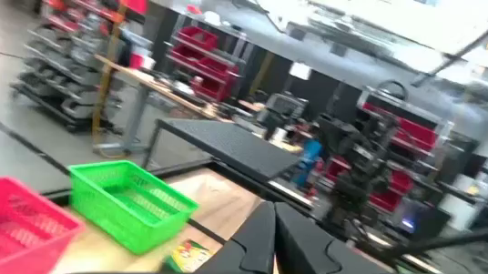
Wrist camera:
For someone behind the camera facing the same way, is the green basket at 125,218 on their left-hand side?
yes
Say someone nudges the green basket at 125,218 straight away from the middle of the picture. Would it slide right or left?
left
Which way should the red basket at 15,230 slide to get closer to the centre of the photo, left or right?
right
